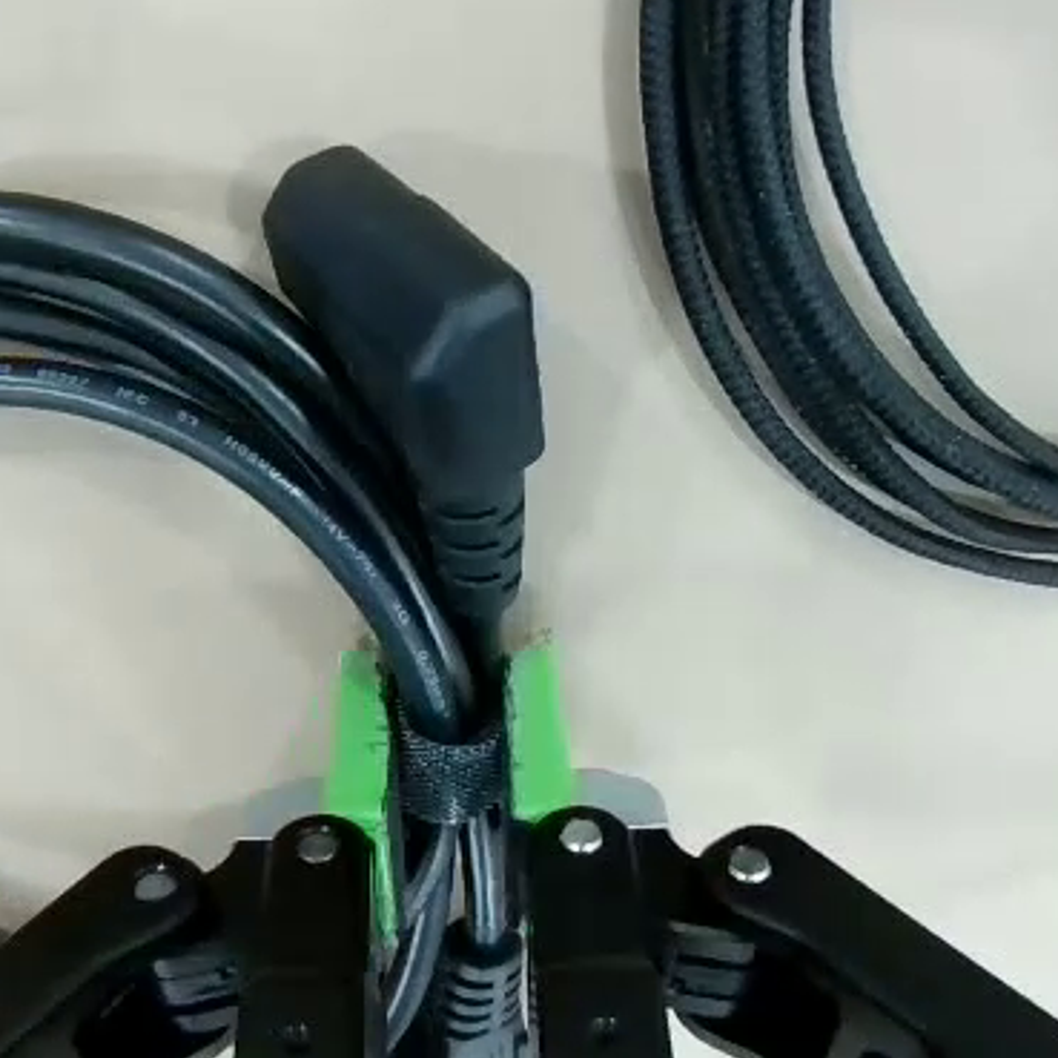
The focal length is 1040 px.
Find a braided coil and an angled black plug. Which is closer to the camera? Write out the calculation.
Braided coil: pixel (729, 248), depth ≈ 13.1 cm
Angled black plug: pixel (411, 331), depth ≈ 10.2 cm
Depths: 10.2 < 13.1
Answer: angled black plug
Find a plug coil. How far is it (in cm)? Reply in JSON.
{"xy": [356, 531], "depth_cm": 12.7}
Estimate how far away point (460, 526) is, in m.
0.12
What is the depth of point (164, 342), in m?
0.12
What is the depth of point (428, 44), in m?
0.13
